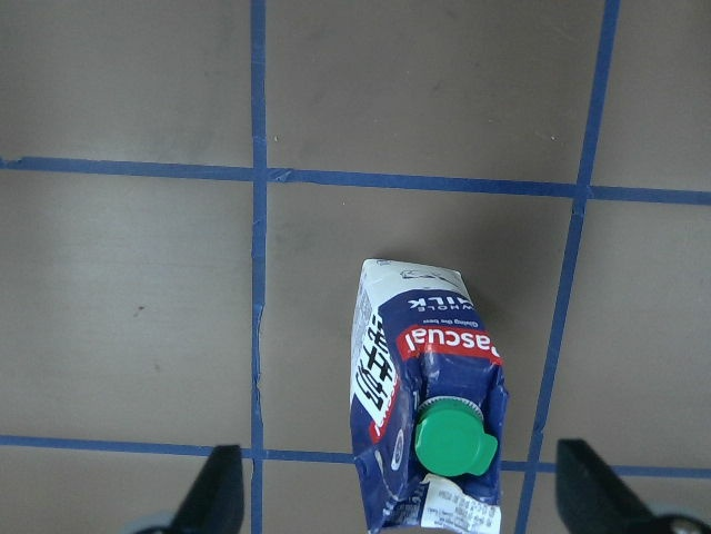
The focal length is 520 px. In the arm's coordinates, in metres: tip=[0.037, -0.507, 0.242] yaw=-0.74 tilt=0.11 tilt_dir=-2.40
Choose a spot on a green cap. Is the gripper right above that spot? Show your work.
Green cap: pixel (452, 445)
Going straight down, the gripper lands at: (384, 343)
Offset right in the image ≈ 0.027 m
Offset up in the image ≈ -0.030 m
Image right, in the arm's axes = (cos(yaw), sin(yaw)) = (cos(-0.74), sin(-0.74)) = (0.738, -0.674)
Image up, in the arm's axes = (-sin(yaw), cos(yaw)) = (0.674, 0.738)
Move = offset right × image right + offset up × image up = 0.027 × (0.738, -0.674) + (-0.030) × (0.674, 0.738) = (0.000, -0.040) m
Target = tip + move = (0.037, -0.507) + (0.000, -0.040) = (0.037, -0.547) m
Distance to move = √(0.000² + (-0.040)²) = 0.040 m
Lined up (within 0.02 m)? 0.040 ≥ 0.02, so no
